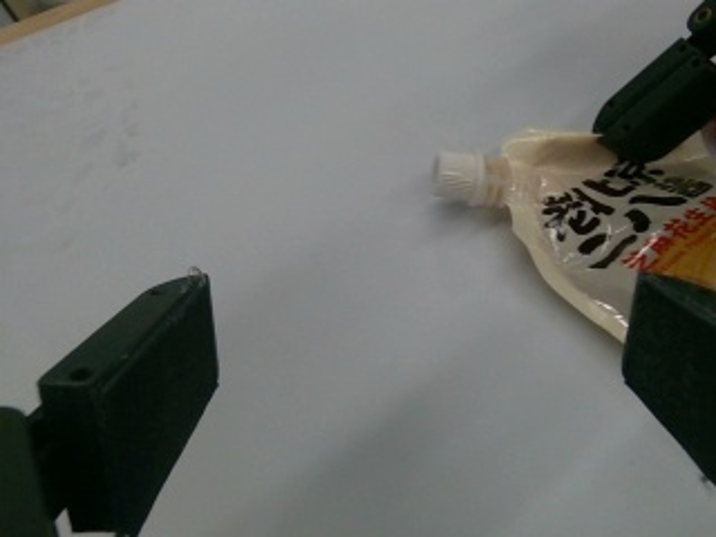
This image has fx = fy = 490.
Give me the range from the camera to point (591, 421). Answer in inches.
Answer:
5.6
Find the depth of the cream spouted sauce pouch located at (676, 236). Answer in inches.
Answer:
6.2
depth from camera for point (479, 135)
Answer in inches.
Answer:
8.7
How far away from the viewer does point (649, 513) sit? Answer in inches.
Answer:
4.9
